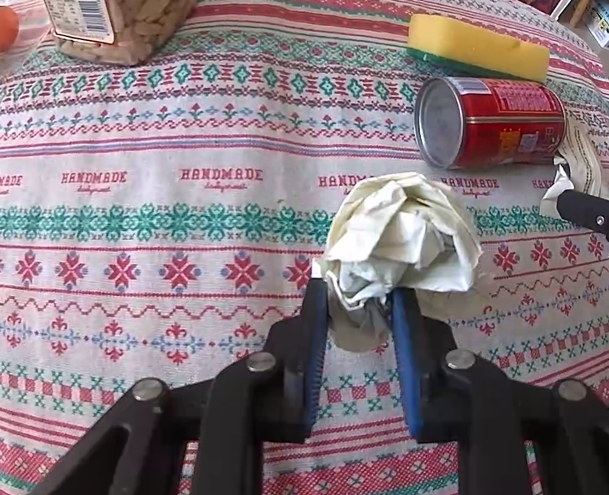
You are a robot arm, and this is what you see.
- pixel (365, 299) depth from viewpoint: 106 mm
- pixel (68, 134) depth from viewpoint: 175 mm
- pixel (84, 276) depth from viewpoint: 153 mm
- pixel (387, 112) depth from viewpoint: 211 mm
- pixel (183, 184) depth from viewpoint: 173 mm
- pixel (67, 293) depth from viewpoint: 149 mm
